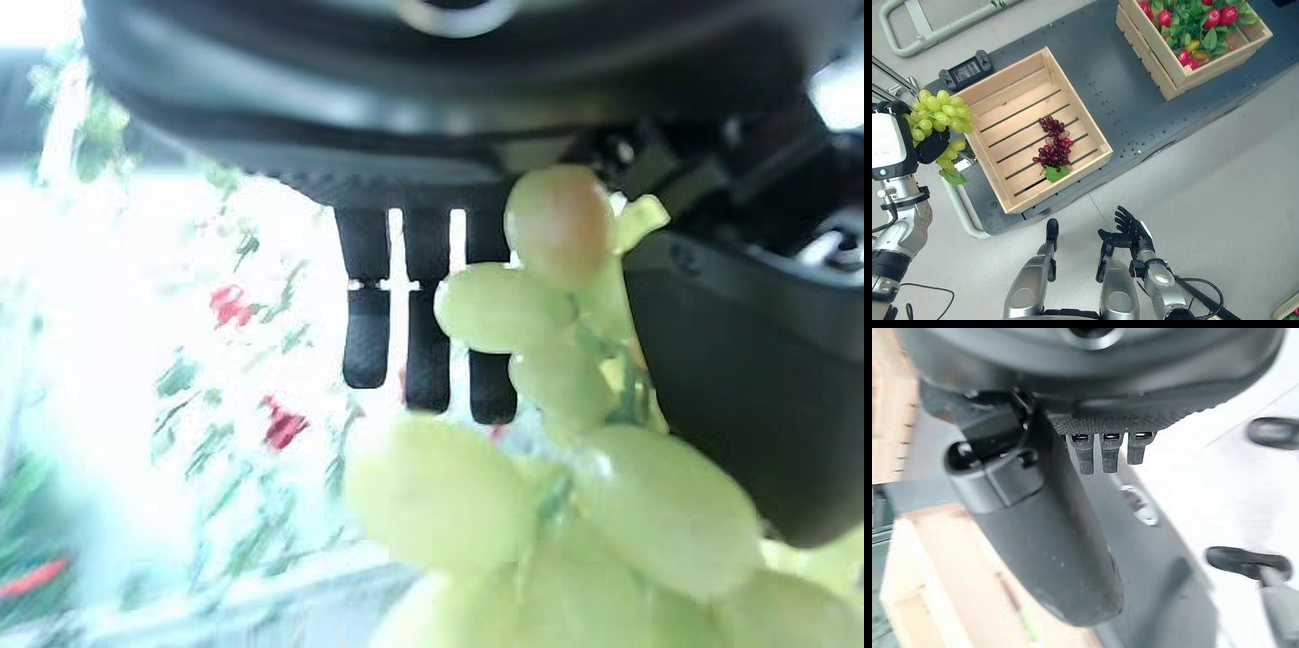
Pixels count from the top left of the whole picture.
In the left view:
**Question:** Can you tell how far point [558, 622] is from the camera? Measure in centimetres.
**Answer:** 6 centimetres.

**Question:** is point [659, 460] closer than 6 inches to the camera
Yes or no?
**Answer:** yes

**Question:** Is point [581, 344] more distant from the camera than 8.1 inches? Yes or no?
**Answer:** no

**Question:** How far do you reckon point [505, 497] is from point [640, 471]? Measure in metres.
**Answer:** The distance is about 0.02 metres.

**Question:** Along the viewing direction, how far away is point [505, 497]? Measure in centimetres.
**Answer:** Point [505, 497] sits about 7 centimetres away.

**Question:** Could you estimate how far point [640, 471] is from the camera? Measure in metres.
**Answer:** It's roughly 0.07 metres from the lens.

